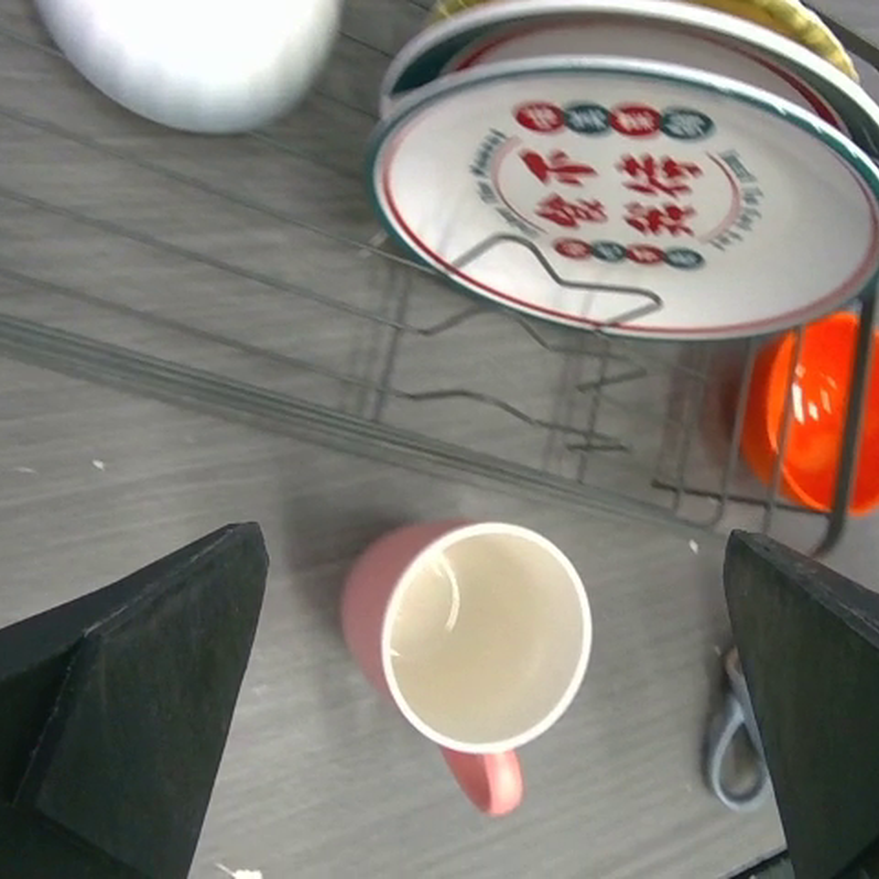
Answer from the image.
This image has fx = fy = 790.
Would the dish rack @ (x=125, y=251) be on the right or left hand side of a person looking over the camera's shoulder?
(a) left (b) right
a
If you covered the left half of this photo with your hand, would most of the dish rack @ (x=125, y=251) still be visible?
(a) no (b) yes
a
